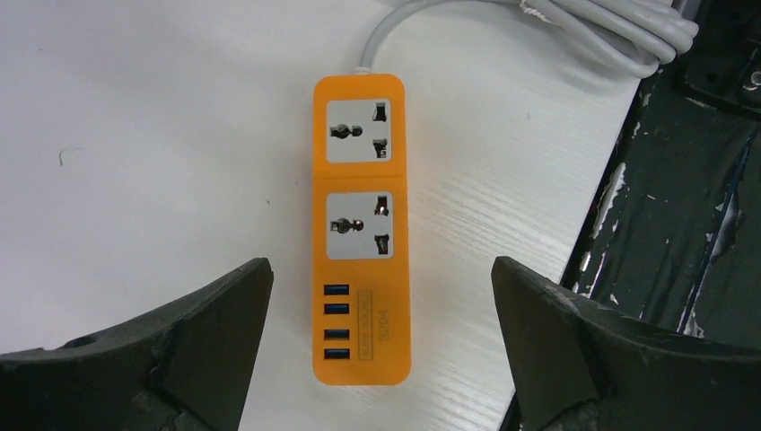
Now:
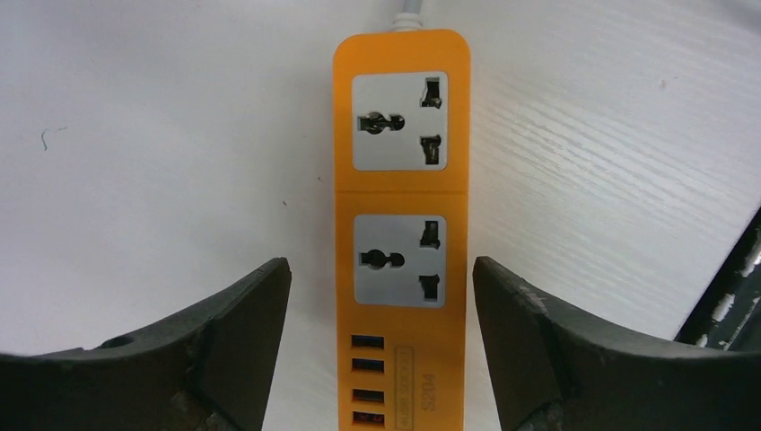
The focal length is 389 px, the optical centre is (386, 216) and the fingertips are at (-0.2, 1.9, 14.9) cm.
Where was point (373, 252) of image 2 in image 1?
[341, 220]
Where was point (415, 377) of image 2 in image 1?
[373, 314]
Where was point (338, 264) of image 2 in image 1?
[315, 230]
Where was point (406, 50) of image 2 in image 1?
[363, 85]
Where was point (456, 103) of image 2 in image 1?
[396, 118]
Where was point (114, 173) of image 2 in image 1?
[122, 183]
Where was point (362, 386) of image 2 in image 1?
[331, 326]
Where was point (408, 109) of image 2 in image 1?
[365, 123]
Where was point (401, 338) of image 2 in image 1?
[362, 284]
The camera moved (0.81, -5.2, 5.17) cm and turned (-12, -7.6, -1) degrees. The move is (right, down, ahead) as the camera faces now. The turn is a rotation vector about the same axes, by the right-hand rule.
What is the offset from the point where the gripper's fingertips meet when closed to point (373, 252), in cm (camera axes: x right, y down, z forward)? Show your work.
In image 1: (341, 220)
Lens distortion: small
With the camera's turn undone = (341, 220) rotated by (12, 7.6, 1) degrees = (393, 137)
Disparity in y = 137 − 252 = -115 px
Pixels from centre = 137 − 216 = -79 px
Depth = (focal length × move down − pixels from centre × move ahead) ÷ disparity = (389 × (-5.2) − (-79) × 5.17) ÷ (-115) = (-2022.8 − (-408.43)) ÷ (-115) = -1614.37 ÷ (-115) = 14.0 cm
Right of the camera = (x − centre x) × depth ÷ focal length = (373 − 386) × 14.0 ÷ 389 = -0.5 cm
Down from the camera = (y − centre y) × depth ÷ focal length = (252 − 216) × 14.0 ÷ 389 = 1.3 cm
From the fingertips = (right, down, depth) − fingertips = (-0.5, 1.3, 14.0) − (-0.2, 1.9, 14.9) = (-0.3, -0.6, -0.9) cm
Between the fingers? maybe
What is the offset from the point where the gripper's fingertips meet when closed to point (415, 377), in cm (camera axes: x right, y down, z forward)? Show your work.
In image 1: (373, 314)
Lens distortion: small
With the camera's turn undone = (373, 314) rotated by (12, 7.6, 1) degrees = (424, 231)
Disparity in y = 231 − 377 = -146 px
Pixels from centre = 231 − 216 = 15 px
Depth = (focal length × move down − pixels from centre × move ahead) ÷ disparity = (389 × (-5.2) − 15 × 5.17) ÷ (-146) = (-2022.8 − 77.55) ÷ (-146) = -2100.35 ÷ (-146) = 14.4 cm
Right of the camera = (x − centre x) × depth ÷ focal length = (415 − 386) × 14.4 ÷ 389 = 1.1 cm
Down from the camera = (y − centre y) × depth ÷ focal length = (377 − 216) × 14.4 ÷ 389 = 6.0 cm
From the fingertips = (right, down, depth) − fingertips = (1.1, 6.0, 14.4) − (-0.2, 1.9, 14.9) = (1.3, 4.1, -0.5) cm
Between the fingers? no
